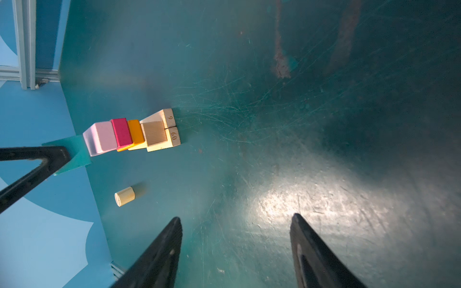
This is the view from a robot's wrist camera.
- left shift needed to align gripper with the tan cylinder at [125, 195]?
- Yes.
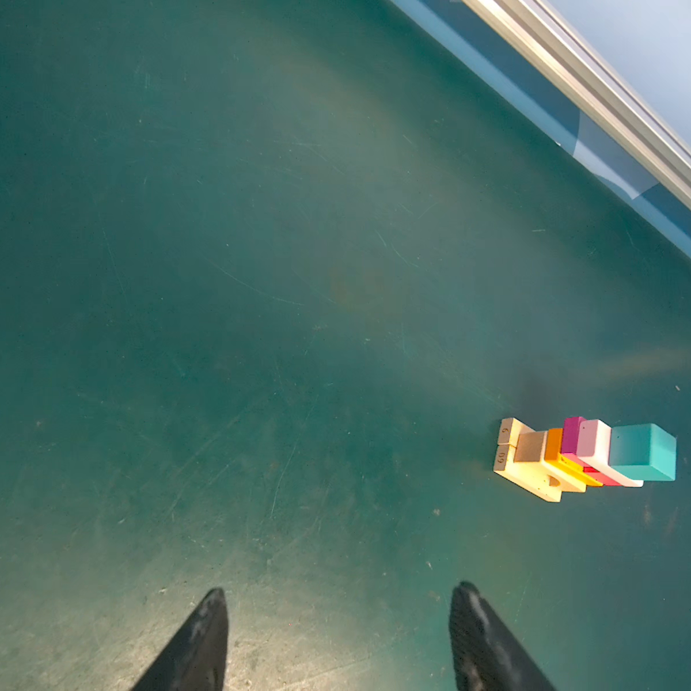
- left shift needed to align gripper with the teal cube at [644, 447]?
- No.
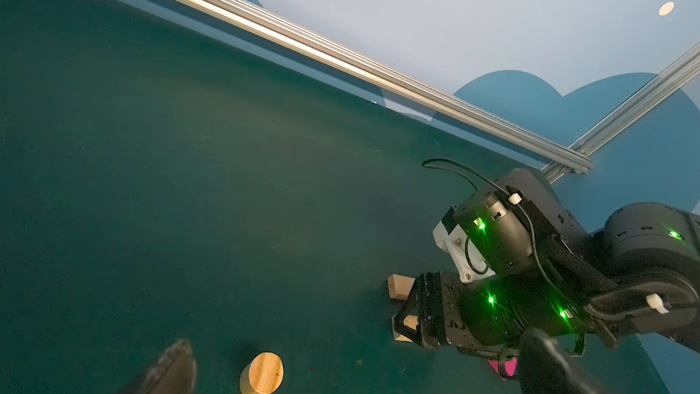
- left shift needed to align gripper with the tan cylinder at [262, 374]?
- Yes.
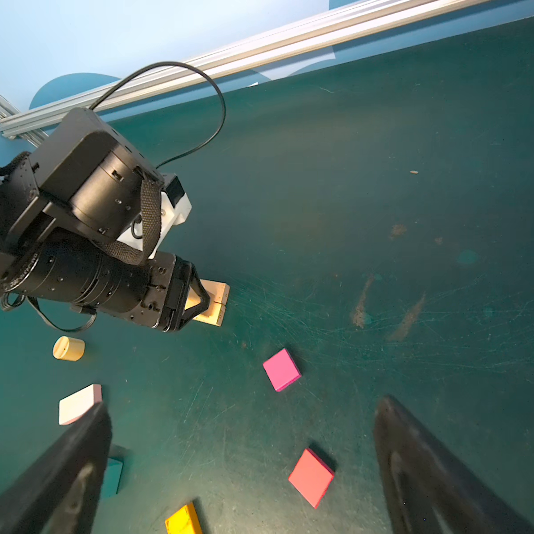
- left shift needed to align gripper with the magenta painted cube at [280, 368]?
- No.
